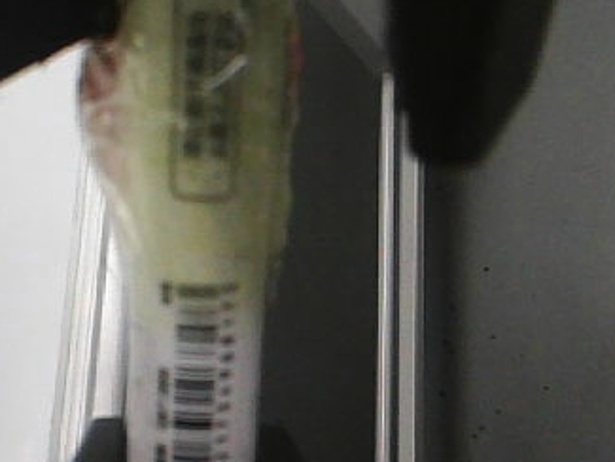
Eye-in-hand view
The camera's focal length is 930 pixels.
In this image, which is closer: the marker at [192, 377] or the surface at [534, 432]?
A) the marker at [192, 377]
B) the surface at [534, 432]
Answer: A
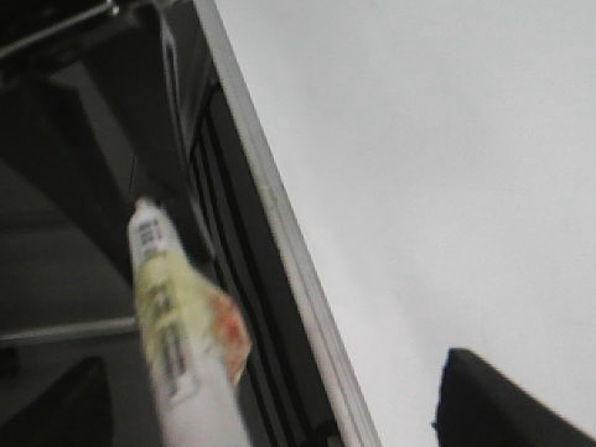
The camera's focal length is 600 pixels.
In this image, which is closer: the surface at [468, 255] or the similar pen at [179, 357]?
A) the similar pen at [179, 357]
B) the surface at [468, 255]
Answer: A
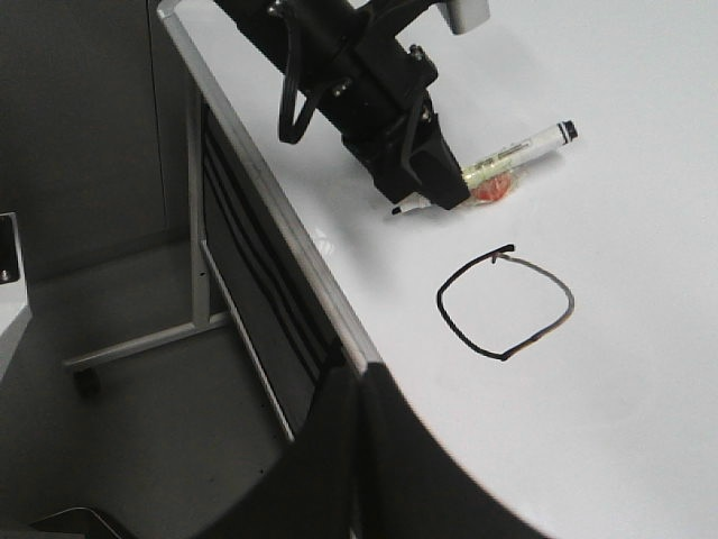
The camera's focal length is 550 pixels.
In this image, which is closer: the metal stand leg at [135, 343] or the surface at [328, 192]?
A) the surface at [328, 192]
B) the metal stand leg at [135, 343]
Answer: A
